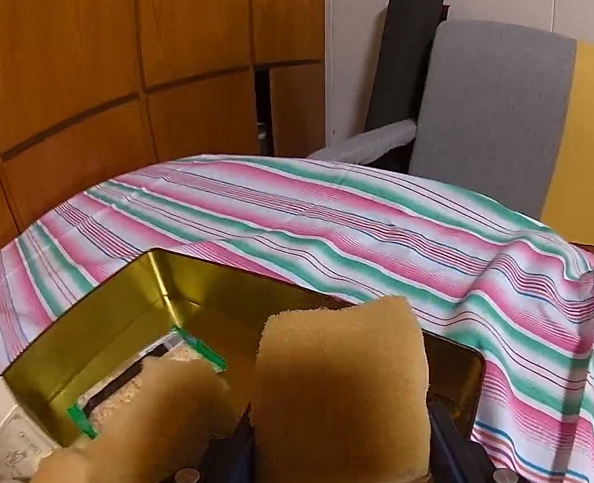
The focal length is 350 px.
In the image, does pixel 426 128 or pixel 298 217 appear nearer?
pixel 298 217

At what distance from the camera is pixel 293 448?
83mm

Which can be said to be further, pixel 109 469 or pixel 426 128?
pixel 426 128

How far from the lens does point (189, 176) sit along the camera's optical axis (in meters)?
0.58

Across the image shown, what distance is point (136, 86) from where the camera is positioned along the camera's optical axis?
73.4 cm

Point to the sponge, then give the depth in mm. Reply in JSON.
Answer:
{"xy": [344, 397], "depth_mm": 88}

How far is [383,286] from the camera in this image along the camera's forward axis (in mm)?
280

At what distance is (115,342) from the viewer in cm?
25.9

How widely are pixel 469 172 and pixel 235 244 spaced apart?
2.281 feet

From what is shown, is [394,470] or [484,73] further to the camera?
[484,73]

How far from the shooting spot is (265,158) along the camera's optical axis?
0.54m

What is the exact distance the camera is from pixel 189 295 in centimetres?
28.7

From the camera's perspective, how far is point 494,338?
0.20 meters

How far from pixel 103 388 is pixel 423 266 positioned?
280 millimetres

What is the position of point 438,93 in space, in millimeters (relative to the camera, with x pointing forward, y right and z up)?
(806, 353, 413)

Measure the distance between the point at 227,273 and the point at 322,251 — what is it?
4.35 inches

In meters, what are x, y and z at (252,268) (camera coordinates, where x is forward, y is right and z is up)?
(0.309, -0.040, -0.023)

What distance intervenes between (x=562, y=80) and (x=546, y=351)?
0.75 m
